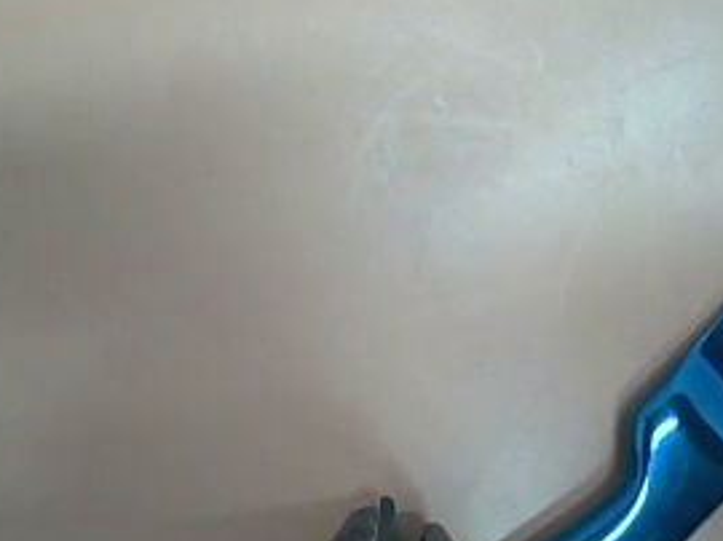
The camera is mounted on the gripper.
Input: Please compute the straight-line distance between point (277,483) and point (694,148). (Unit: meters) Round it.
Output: 0.07 meters
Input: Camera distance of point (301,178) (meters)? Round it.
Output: 0.14 meters
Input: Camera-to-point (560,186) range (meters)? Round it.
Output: 0.14 meters
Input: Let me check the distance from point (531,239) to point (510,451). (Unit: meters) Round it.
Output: 0.03 meters
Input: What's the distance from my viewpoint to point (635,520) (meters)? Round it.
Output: 0.14 meters
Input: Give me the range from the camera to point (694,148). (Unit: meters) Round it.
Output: 0.15 meters
